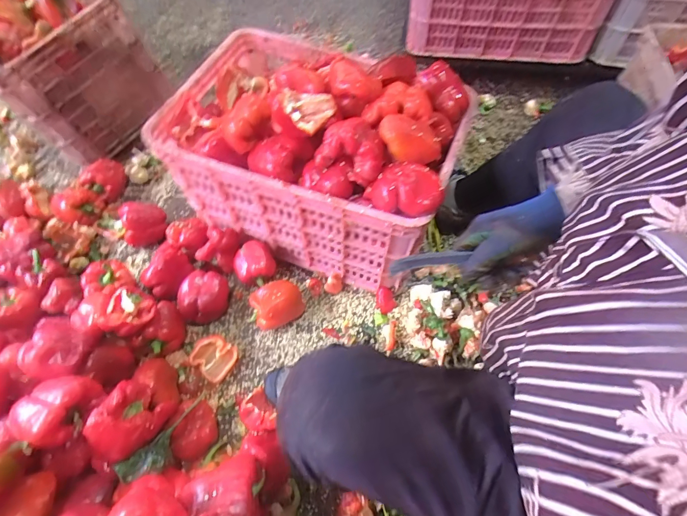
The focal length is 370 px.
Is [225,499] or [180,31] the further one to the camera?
[180,31]

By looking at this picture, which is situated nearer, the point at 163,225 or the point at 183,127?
the point at 183,127

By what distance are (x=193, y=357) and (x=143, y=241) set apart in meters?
0.335

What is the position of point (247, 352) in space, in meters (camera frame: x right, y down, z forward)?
(-0.195, 0.192, 0.744)

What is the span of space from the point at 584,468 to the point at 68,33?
3.512 feet

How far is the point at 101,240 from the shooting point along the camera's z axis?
92.1 cm

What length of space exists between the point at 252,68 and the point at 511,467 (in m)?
0.889

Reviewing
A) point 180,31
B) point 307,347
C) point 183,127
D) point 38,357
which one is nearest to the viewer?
point 38,357

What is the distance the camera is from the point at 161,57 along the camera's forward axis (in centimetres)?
140.3

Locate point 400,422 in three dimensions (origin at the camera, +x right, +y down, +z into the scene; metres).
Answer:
(0.040, 0.116, 0.258)

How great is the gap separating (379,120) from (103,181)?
0.741 metres

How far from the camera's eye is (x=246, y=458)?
0.544 meters

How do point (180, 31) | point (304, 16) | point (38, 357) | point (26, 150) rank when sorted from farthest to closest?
point (304, 16)
point (180, 31)
point (26, 150)
point (38, 357)

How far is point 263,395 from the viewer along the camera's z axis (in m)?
0.677

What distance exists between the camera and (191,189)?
0.731 meters

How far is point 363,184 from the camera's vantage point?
584 millimetres

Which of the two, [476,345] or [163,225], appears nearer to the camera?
[476,345]

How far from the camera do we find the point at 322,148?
1.947ft

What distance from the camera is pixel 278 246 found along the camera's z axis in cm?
80.8

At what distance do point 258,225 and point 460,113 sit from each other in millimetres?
460

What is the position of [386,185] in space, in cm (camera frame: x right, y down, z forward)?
(6.6, -11.3, 57.2)

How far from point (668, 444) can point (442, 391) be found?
15.6 centimetres

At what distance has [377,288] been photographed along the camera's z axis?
80.5cm
